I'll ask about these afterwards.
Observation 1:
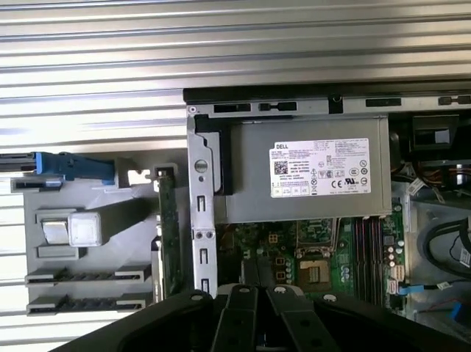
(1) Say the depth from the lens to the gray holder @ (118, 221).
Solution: I'd estimate 28.2 centimetres.
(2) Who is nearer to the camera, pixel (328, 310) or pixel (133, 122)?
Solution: Pixel (328, 310) is closer.
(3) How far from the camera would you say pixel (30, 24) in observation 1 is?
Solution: It's 37.4 centimetres away.
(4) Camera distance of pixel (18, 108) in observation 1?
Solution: I'd say 37.5 centimetres.
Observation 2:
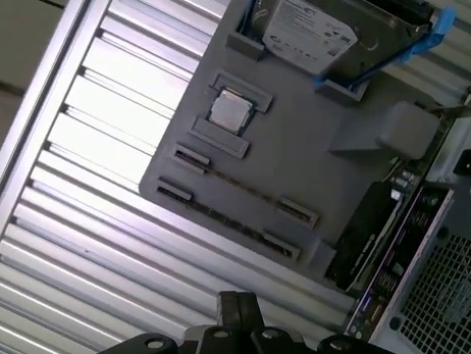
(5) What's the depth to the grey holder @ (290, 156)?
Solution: It's 38.0 centimetres away.
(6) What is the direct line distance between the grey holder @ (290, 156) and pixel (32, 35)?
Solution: About 100.6 centimetres, straight-line.
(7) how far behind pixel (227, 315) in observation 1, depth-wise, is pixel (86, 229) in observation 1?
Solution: Looks like 14.2 centimetres.
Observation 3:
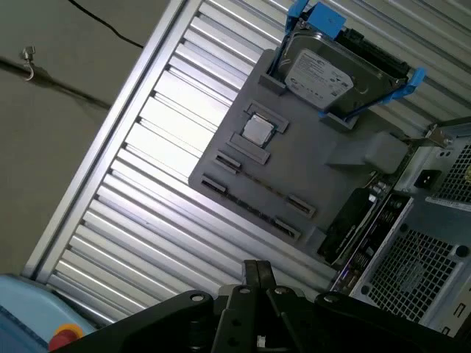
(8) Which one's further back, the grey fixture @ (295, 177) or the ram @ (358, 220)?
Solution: The grey fixture is the farther one.
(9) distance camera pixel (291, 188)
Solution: 38.0 centimetres, roughly.
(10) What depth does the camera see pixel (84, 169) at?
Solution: The depth is 38.1 centimetres.
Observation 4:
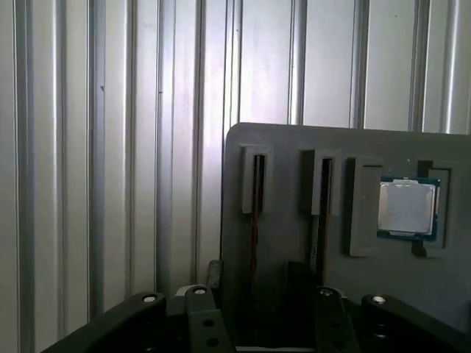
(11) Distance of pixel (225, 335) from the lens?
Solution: Estimated at 8.1 centimetres.
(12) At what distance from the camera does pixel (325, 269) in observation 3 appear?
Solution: Pixel (325, 269) in observation 3 sits about 39.6 centimetres away.
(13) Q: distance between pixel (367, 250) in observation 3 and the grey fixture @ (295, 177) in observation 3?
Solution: roughly 12.6 centimetres
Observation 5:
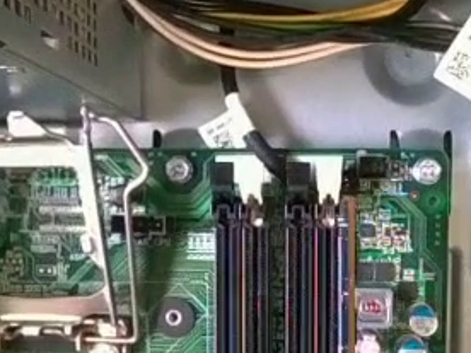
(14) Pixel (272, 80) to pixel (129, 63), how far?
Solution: Best guess: 4.2 centimetres.
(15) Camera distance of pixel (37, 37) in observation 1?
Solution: Estimated at 37.5 centimetres.
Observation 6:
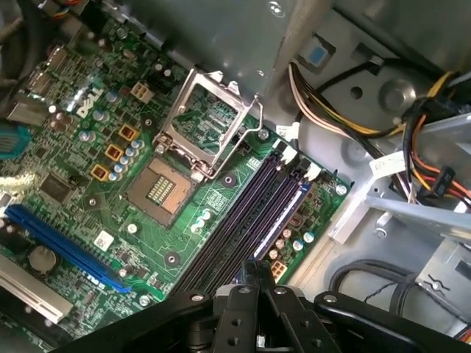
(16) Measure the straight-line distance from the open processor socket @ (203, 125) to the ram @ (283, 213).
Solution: About 8.9 centimetres.
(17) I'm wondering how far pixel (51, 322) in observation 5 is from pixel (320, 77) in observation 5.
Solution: I get 10.8 centimetres.
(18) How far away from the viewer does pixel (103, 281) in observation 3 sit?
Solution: About 39.7 centimetres.
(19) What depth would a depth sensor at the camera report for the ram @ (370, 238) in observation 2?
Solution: Approximately 31.7 centimetres.
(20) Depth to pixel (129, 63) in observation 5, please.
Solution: Approximately 20.2 centimetres.
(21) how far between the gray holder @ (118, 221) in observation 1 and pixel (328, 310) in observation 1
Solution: Roughly 23.3 centimetres.
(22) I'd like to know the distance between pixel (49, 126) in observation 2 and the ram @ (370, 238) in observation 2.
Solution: 30.0 centimetres or so.
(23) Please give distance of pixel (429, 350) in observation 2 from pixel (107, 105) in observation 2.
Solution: About 32.8 centimetres apart.
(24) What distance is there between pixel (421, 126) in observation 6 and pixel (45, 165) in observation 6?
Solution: ~26.8 centimetres
